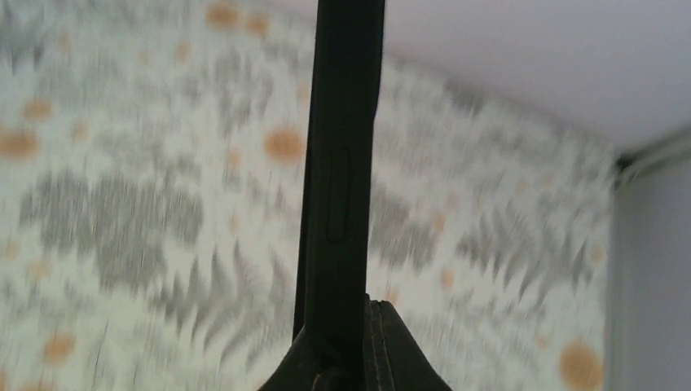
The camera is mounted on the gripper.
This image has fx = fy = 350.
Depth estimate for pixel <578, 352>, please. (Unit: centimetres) 34.0 cm
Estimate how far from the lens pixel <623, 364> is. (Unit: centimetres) 34.5 cm
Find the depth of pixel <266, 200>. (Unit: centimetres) 33.9 cm
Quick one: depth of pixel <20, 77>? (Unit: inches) 13.3 in
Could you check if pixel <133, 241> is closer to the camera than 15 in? yes
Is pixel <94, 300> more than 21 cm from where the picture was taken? yes
